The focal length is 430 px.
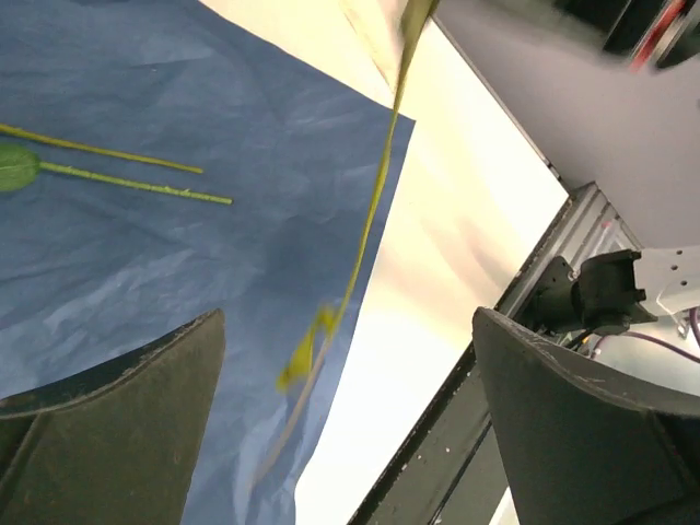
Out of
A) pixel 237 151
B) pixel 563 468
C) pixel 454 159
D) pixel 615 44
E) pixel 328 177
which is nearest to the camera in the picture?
pixel 563 468

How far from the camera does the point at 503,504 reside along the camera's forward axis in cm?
47.0

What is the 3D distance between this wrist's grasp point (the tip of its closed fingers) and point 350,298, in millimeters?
307

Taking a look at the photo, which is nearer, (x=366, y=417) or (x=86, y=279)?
(x=86, y=279)

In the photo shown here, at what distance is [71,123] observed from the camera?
381 millimetres

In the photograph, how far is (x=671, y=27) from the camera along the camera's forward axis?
146mm

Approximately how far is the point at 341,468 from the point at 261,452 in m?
0.08

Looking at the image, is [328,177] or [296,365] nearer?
[296,365]

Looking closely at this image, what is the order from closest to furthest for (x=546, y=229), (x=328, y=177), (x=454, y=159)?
(x=328, y=177), (x=454, y=159), (x=546, y=229)

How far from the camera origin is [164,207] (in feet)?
1.31

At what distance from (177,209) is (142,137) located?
0.08 metres

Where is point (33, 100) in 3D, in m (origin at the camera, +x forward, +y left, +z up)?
(0.371, 0.281, 0.145)

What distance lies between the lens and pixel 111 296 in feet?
1.16

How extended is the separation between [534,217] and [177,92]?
51.6cm

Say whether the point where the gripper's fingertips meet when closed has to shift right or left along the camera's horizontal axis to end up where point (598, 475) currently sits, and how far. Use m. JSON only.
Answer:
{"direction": "right", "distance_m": 0.044}

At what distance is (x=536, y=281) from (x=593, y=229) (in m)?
0.20

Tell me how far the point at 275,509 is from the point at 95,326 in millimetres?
209

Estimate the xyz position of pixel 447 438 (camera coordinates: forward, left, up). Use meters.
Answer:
(0.464, -0.103, -0.188)

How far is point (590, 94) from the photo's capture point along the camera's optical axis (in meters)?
0.67

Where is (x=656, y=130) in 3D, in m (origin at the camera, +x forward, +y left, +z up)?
(0.645, -0.462, 0.206)

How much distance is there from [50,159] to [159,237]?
0.11 m

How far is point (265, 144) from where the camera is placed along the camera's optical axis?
468 millimetres

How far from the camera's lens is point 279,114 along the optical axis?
48.7 cm

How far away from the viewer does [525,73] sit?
713 mm

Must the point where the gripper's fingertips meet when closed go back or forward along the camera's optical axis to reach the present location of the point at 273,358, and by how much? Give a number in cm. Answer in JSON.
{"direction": "forward", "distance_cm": 25.4}

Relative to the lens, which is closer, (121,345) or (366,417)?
(121,345)

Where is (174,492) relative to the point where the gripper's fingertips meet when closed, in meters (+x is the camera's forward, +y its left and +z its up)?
(-0.043, 0.043, -0.039)
